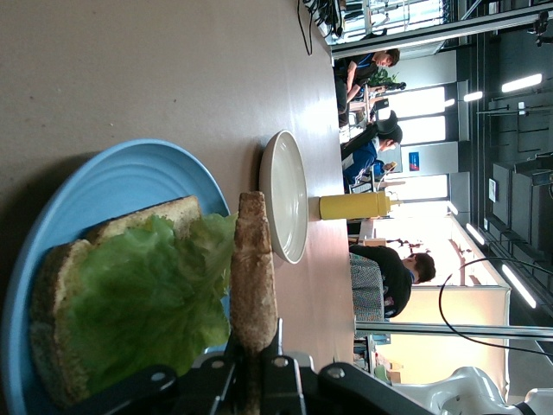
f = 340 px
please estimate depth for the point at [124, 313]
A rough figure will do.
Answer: 172 mm.
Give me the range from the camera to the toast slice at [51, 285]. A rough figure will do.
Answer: 149 mm.
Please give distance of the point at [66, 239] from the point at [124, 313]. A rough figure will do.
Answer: 48 mm.
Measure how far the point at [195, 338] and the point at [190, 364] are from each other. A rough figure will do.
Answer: 15 mm.
